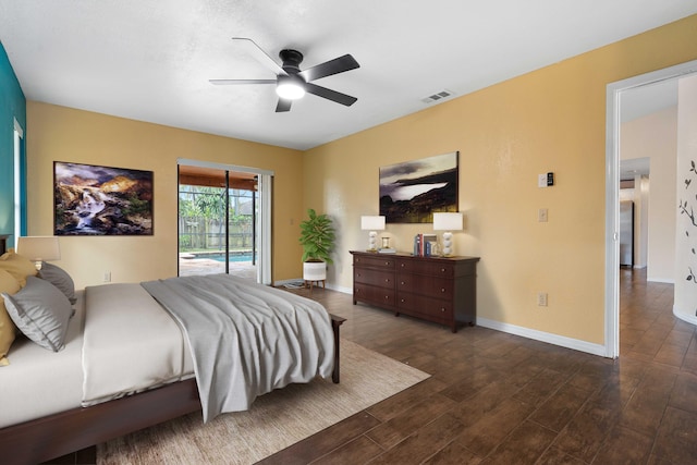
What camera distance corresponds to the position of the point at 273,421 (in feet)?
6.61

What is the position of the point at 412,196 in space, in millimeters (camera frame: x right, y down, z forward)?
(933, -526, 4746)

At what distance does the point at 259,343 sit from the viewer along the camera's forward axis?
78.2 inches

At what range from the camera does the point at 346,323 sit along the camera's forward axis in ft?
13.1

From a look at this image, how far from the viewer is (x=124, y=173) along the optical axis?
4.87 m

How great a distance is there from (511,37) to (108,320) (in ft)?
12.1

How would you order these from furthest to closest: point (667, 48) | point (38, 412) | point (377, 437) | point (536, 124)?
point (536, 124), point (667, 48), point (377, 437), point (38, 412)

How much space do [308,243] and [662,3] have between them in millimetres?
5196

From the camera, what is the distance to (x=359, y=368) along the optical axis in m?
2.73

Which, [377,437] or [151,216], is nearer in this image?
[377,437]

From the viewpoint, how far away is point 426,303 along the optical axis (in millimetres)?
3959

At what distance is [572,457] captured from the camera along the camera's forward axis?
1688mm

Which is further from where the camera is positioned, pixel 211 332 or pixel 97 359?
pixel 211 332

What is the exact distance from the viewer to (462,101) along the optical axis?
4.06 meters

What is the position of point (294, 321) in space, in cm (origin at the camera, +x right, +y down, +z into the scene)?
(-37, 61, 220)

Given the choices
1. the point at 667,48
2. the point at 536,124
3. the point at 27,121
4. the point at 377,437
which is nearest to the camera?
the point at 377,437

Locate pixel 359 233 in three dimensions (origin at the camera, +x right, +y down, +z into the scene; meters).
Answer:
(0.20, 0.02, 5.70)

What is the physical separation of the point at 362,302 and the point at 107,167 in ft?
14.0

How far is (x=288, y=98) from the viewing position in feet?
10.3

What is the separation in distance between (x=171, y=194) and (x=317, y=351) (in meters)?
4.33

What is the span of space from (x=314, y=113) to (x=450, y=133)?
1947 mm

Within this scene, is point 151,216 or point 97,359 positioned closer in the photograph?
point 97,359

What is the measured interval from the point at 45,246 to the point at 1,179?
2.35 feet
